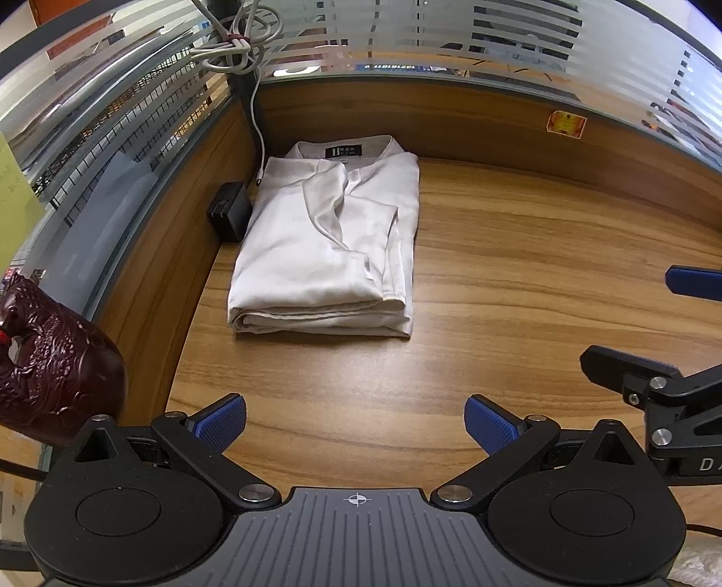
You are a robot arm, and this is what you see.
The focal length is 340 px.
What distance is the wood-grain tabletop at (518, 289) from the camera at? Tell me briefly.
Estimated at 32.8 cm.

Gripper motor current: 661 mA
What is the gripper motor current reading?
The gripper motor current is 661 mA.

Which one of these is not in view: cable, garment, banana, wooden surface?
Banana

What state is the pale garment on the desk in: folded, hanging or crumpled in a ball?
Neatly folded

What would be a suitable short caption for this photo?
A robot gripper faces a folded pale shirt on a wood-grain desk.

